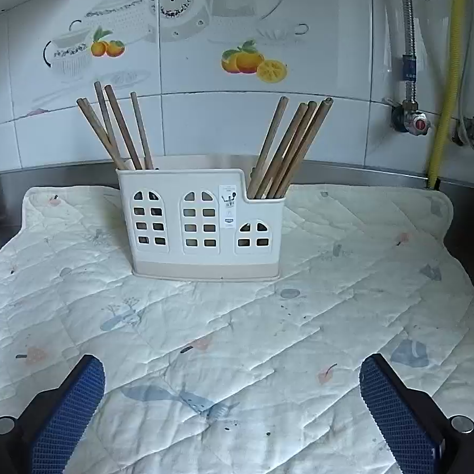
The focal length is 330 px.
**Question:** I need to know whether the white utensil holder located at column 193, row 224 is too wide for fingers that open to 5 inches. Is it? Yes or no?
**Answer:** Yes

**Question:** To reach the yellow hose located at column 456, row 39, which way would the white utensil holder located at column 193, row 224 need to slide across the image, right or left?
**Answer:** Right

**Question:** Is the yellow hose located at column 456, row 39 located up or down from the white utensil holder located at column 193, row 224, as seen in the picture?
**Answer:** Up

